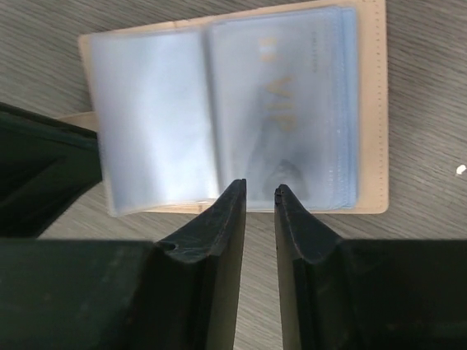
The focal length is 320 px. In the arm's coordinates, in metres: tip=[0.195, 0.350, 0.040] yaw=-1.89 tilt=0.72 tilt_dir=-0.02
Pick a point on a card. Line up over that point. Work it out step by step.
Card: at (284, 107)
Where the gripper would land: (266, 182)
Gap right in the picture ≈ 0.009 m
Gap up in the picture ≈ 0.038 m
Picture right, in the arm's axes = (cos(yaw), sin(yaw)) = (cos(-1.89), sin(-1.89)) = (-0.314, -0.949)
Picture up, in the arm's axes = (-sin(yaw), cos(yaw)) = (0.949, -0.314)
Move = gap right * picture right + gap up * picture up = 0.009 * (-0.314, -0.949) + 0.038 * (0.949, -0.314) = (0.033, -0.020) m
Target = tip + move = (0.195, 0.350) + (0.033, -0.020) = (0.228, 0.330) m
Length of the move = sqrt(0.033^2 + (-0.020)^2) = 0.039 m
Lined up to begin with (within 0.02 m)? 0.039 >= 0.02, so no
